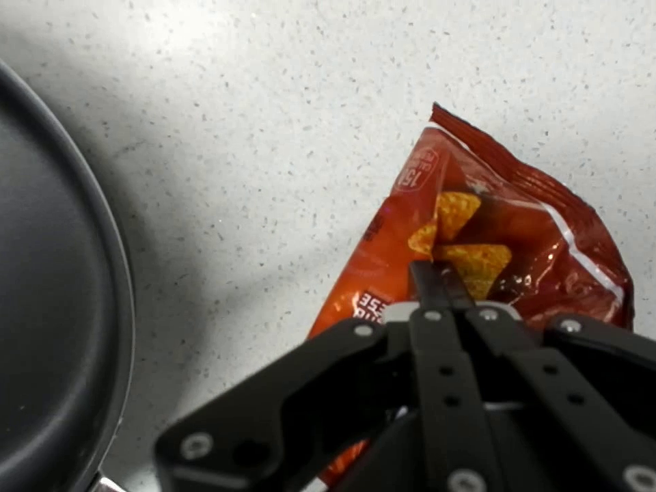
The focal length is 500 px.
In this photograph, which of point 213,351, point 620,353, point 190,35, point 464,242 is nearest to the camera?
point 620,353

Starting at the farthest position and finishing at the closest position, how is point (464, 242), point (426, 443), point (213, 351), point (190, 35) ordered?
1. point (213, 351)
2. point (190, 35)
3. point (464, 242)
4. point (426, 443)

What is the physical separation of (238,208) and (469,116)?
0.139 metres

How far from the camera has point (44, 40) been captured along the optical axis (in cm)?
24.2

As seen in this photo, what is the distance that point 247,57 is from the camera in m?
0.257

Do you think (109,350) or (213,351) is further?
(213,351)

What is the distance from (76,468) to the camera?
9.03 inches

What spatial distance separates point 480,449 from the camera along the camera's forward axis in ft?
0.242

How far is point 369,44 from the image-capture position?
0.266 meters

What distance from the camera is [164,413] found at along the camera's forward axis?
11.04 inches

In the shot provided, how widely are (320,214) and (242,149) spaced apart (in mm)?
54

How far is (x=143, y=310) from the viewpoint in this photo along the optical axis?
27.0 centimetres

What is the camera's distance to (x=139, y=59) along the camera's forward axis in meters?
0.250

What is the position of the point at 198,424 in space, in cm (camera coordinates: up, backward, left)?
(-3.2, -9.0, 2.3)

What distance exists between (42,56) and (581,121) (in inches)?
11.54

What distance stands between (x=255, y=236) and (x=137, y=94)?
0.093 m

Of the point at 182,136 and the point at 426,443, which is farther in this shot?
the point at 182,136

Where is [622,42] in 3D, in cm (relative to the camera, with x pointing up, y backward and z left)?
(12.0, -28.8, -17.3)

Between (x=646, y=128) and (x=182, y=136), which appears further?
(x=646, y=128)

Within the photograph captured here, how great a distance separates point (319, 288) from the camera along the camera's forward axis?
0.282 m

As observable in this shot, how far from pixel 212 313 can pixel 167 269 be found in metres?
0.034

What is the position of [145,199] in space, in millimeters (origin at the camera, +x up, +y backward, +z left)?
(24, -261, 94)

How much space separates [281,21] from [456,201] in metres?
0.152
